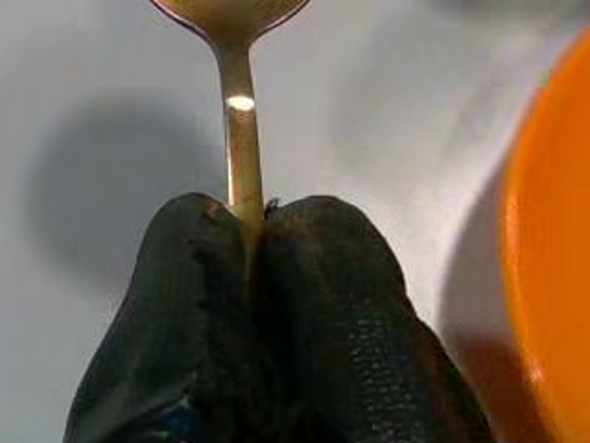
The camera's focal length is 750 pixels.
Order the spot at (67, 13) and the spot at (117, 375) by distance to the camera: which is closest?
the spot at (117, 375)
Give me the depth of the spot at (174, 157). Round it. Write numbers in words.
six inches
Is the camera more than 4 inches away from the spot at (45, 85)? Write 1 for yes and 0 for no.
1
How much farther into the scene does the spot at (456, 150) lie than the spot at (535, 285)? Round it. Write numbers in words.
one inch
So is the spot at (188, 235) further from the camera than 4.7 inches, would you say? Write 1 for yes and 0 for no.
0
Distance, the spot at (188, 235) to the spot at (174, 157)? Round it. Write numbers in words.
three inches
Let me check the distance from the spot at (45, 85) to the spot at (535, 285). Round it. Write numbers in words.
four inches
